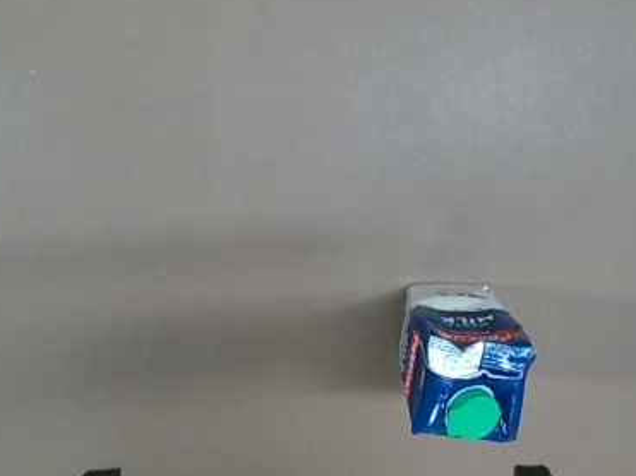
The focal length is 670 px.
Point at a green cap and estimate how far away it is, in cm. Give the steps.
Position in the image: (474, 413)
Opposite edges: (446, 413), (501, 413)
Apparent size = 501 − 446 = 55 px
Real size ≈ 3.4 cm
Depth = focal length × real size ÷ apparent size = 670 × 3.4 ÷ 55 = 41.4 cm
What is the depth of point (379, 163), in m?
0.58
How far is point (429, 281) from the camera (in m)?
0.59
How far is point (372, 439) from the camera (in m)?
0.61
